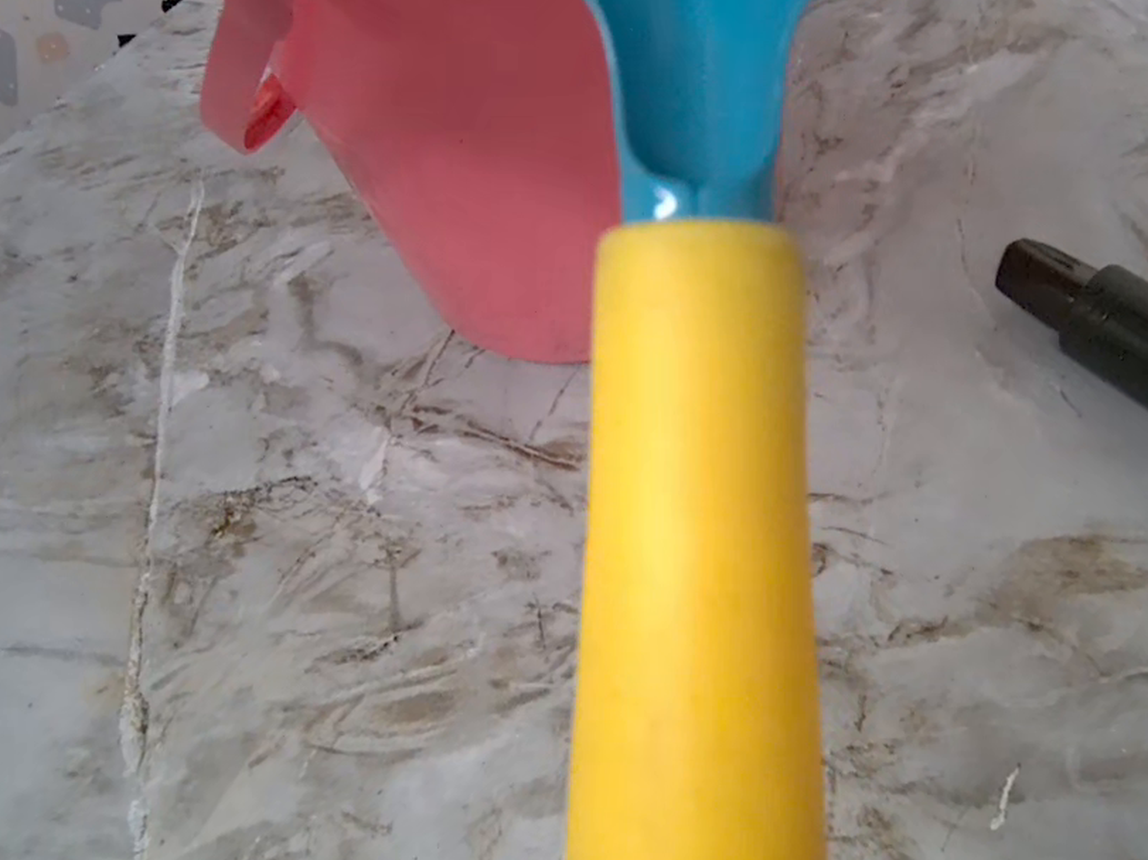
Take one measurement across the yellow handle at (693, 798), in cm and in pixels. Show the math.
Real size ≈ 1.9 cm
Opposite edges: (569, 798), (821, 798)
Size in the image = 821 − 569 = 252 px
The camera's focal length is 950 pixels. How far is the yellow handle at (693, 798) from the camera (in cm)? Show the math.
Depth = focal length × real size / size in the image = 950 × 1.9 / 252 = 7.2 cm
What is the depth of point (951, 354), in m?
0.347
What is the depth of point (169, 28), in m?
0.573
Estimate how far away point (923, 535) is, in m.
0.311
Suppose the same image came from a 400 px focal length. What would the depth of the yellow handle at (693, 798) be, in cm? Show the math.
Depth = focal length × real size / size in the image = 400 × 1.9 / 252 = 3.0 cm
